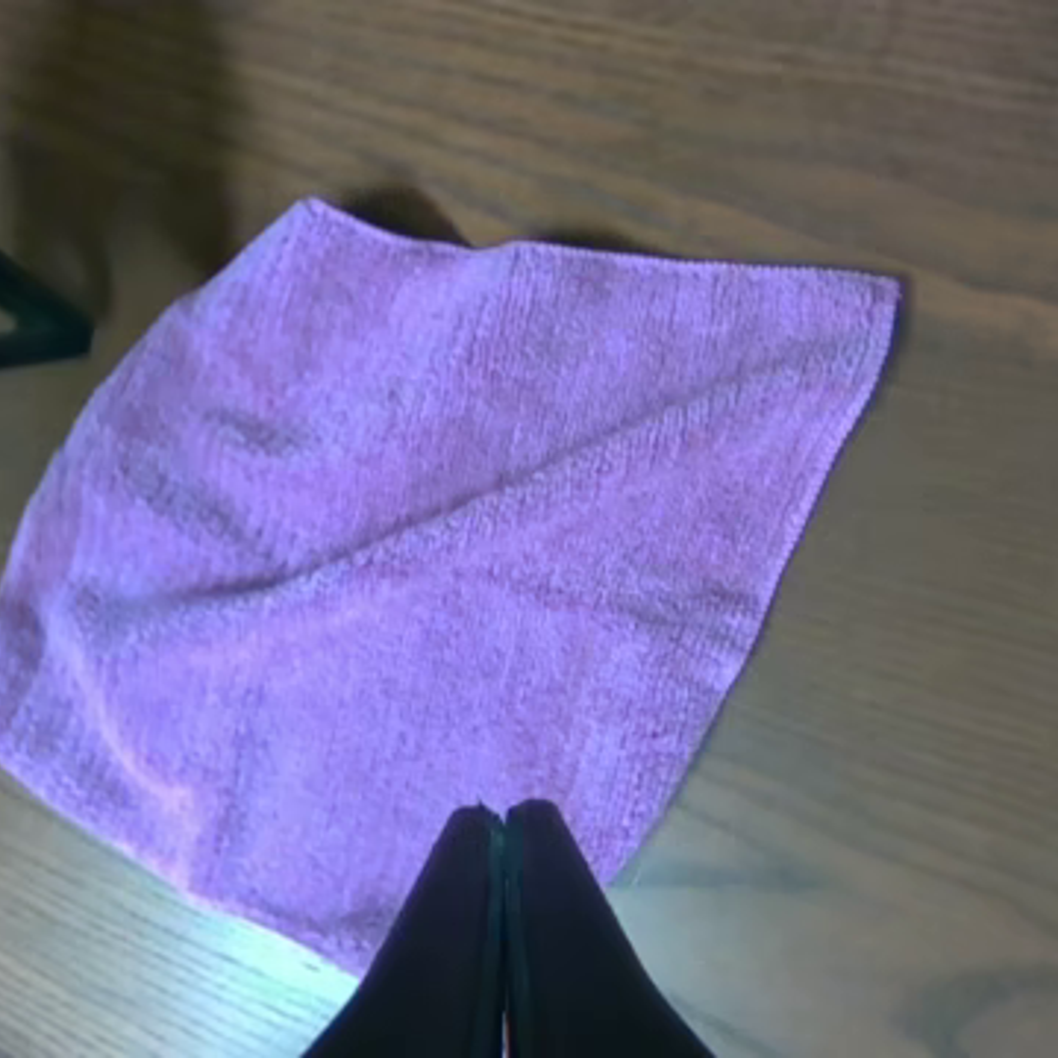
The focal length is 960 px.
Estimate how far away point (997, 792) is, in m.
0.302
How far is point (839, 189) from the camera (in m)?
0.317
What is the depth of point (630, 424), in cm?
33.2
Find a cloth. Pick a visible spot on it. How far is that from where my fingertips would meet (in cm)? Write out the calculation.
Where the fingertips would meet: pixel (488, 875), depth: about 9.5 cm
Cloth: pixel (424, 501), depth: about 35.2 cm
Forward = object depth - fingertip depth = 35.2 - 9.5 = 25.7 cm
Right of the fingertips: about -2.4 cm
Down from the fingertips: about -4.4 cm
Distance = sqrt(forward^2 + right^2 + down^2) = sqrt(25.7^2 + (-2.4)^2 + (-4.4)^2) = 26.2 cm
